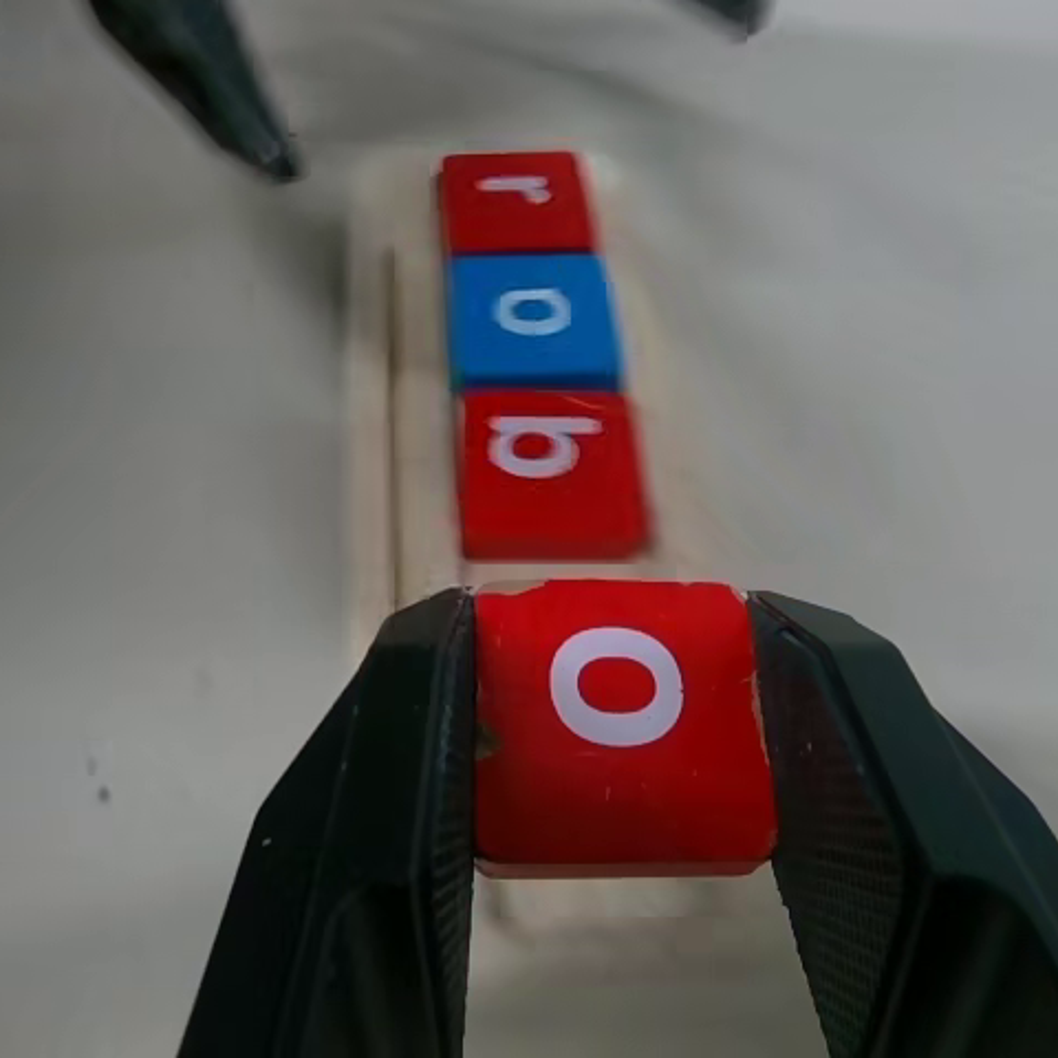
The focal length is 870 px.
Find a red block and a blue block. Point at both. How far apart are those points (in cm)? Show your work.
Red block: pixel (620, 743), depth: about 8.4 cm
Blue block: pixel (527, 314), depth: about 16.0 cm
Difference across the image: about 6.1 cm
Depth difference = 16.0 - 8.4 = 7.6 cm
Distance = sqrt(difference across the image^2 + depth difference^2) = sqrt(6.1^2 + 7.6^2) = 9.7 cm
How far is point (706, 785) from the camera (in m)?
0.083
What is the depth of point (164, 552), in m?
0.141
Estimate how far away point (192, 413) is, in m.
0.156
